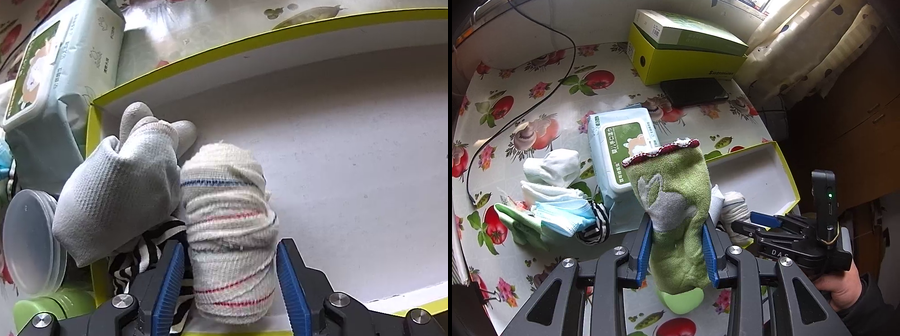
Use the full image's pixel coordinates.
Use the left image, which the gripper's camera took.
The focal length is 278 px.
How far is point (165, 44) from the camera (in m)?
0.207
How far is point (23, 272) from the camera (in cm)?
14.0
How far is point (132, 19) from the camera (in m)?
0.229
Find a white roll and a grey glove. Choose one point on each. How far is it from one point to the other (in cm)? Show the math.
White roll: at (231, 230), depth ≈ 10.0 cm
Grey glove: at (118, 194), depth ≈ 12.3 cm
Gap across the image ≈ 5.4 cm
Depth gap = 12.3 − 10.0 = 2.3 cm
Straight-line distance = √(gap across the image² + depth gap²) = √(5.4² + 2.3²) = 5.9 cm
